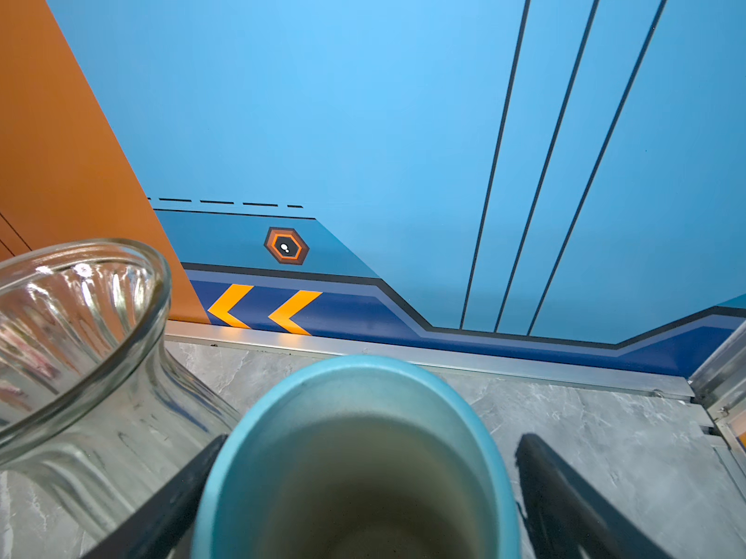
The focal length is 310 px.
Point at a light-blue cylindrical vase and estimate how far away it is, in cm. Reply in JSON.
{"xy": [356, 363], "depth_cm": 9.3}
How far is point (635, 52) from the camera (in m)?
0.189
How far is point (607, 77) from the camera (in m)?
0.199
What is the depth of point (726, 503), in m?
0.247
